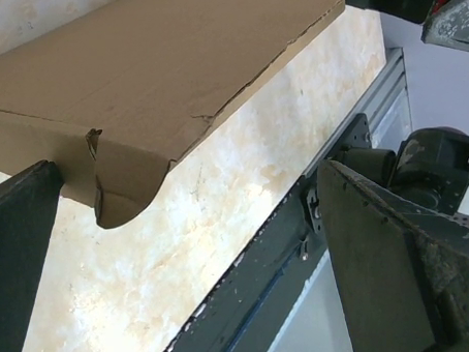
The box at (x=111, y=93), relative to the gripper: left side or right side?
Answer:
left
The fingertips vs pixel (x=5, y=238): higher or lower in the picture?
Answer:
higher
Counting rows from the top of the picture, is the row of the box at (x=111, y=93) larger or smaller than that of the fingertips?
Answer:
smaller
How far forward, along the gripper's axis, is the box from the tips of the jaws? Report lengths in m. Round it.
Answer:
0.02 m
